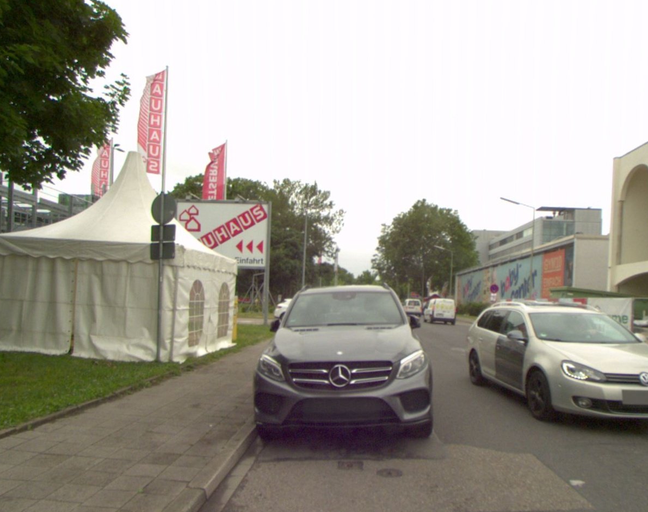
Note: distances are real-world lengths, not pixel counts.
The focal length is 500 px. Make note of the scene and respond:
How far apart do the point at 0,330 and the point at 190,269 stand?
12.6ft

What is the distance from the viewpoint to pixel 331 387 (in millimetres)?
4606

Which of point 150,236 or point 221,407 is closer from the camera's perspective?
point 221,407

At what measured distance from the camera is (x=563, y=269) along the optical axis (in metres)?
41.5

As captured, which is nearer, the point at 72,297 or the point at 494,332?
the point at 494,332

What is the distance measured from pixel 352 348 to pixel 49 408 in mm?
3987

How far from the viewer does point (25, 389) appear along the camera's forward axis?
727 centimetres

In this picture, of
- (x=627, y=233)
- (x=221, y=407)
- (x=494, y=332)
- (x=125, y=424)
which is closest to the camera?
(x=125, y=424)

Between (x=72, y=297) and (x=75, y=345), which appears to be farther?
(x=75, y=345)

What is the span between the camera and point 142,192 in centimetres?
1178

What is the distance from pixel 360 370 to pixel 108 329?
6835mm

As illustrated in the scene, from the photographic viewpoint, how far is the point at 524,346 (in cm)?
682

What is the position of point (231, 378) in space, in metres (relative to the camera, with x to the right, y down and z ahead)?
(-1.77, 2.36, 9.38)

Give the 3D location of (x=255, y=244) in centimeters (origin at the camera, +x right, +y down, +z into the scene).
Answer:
(-296, -46, 2180)

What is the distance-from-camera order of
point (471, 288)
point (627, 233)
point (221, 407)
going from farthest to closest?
point (471, 288) > point (627, 233) > point (221, 407)

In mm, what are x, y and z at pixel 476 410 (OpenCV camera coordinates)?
(2256, 2279, 7006)

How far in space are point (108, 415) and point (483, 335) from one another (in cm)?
604

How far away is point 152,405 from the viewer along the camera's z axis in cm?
706

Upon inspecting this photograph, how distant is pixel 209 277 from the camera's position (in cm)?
1154

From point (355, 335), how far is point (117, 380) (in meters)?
4.63

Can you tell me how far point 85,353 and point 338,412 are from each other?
7.02 meters

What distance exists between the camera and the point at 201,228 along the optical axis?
2204cm

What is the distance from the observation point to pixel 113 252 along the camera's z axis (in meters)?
9.86
